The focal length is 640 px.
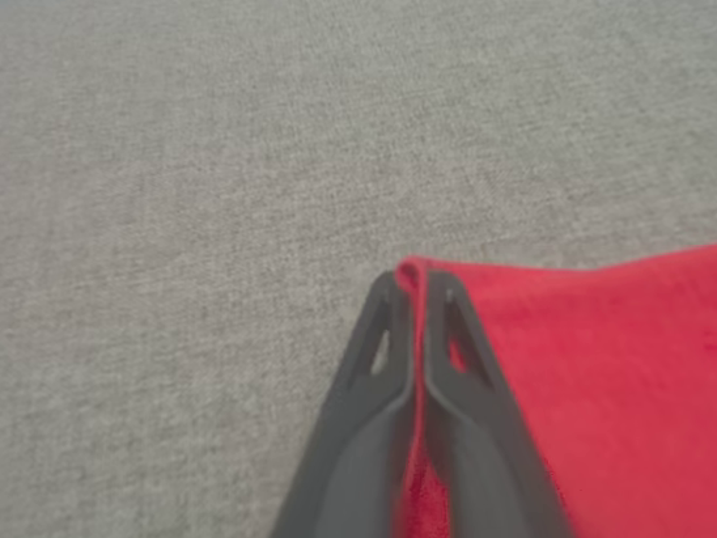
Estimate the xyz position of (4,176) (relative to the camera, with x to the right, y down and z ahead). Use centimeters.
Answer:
(-8.4, -2.2, 16.2)

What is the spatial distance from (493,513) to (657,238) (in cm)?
7.5

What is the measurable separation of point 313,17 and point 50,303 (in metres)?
0.115

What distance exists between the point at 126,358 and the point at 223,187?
0.044 meters

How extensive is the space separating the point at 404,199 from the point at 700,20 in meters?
0.106

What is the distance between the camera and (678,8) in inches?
6.79

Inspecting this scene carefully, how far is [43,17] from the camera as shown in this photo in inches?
8.74

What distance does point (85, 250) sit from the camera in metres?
0.140

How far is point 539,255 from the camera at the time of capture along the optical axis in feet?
0.398

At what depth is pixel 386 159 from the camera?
145 mm

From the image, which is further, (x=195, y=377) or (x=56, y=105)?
(x=56, y=105)

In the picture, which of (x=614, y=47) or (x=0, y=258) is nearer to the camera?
(x=0, y=258)

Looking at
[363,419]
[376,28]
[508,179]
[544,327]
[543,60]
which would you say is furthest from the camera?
[376,28]

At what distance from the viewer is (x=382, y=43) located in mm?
179

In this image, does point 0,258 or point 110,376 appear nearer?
point 110,376

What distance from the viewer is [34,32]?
21.6cm

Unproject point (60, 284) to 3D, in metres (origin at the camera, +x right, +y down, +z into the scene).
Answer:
(-0.059, 0.003, 0.135)

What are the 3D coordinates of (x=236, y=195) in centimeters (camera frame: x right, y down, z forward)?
(-2.6, -1.6, 14.5)

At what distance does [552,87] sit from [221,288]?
0.093 metres

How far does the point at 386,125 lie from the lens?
6.03 inches

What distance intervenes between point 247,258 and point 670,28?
130 millimetres

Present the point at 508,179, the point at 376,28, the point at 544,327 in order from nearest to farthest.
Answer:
the point at 544,327, the point at 508,179, the point at 376,28

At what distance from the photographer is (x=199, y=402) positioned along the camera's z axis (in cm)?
11.3
